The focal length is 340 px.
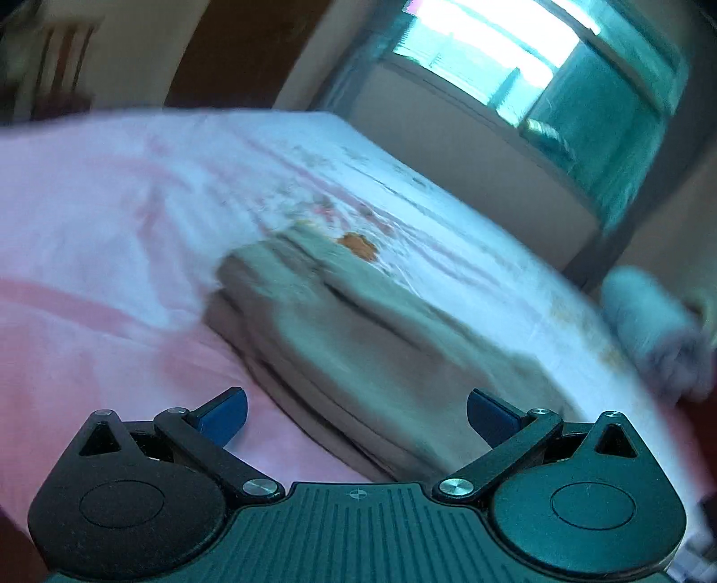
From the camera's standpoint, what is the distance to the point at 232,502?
6.1 cm

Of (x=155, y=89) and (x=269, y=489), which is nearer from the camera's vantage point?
(x=269, y=489)

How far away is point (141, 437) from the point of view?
7.7 centimetres

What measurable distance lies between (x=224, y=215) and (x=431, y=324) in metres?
0.218

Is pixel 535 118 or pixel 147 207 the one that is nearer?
pixel 147 207

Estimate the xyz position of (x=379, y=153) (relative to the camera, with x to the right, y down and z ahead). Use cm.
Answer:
(7.1, -55.1, 108.9)

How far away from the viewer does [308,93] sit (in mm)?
1502

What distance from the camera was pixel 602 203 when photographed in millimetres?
1566

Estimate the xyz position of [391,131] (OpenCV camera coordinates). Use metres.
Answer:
(0.163, -0.921, 1.545)

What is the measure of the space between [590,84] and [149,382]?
230.4 cm

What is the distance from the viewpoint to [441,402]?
0.232m

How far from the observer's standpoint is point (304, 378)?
0.171m

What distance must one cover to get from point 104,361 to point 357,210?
431 millimetres

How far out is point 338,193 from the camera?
51.7cm

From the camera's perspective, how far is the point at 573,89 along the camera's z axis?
1335 mm

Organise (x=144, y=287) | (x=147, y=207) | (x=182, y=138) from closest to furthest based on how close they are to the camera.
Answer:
1. (x=144, y=287)
2. (x=147, y=207)
3. (x=182, y=138)

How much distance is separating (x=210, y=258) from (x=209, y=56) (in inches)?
82.10

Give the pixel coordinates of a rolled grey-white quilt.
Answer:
(650, 323)
